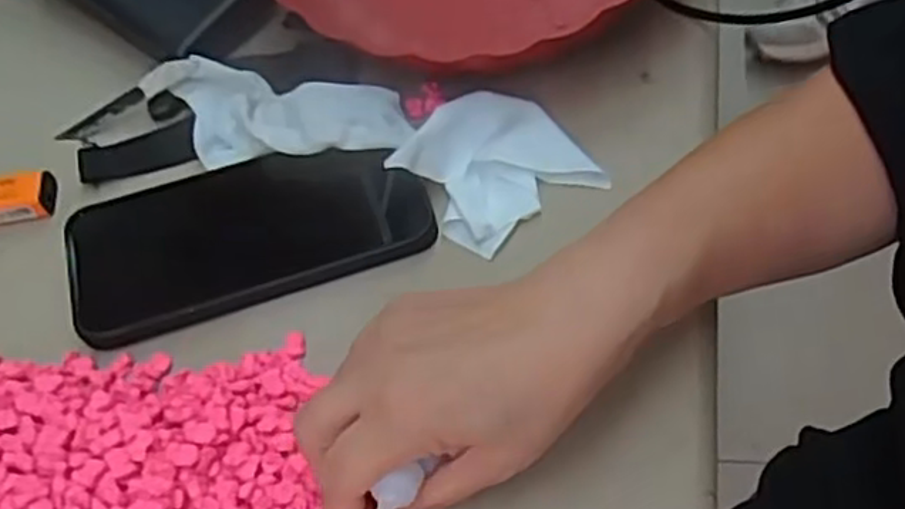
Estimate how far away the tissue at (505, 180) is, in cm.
41.1
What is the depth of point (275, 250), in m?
0.398
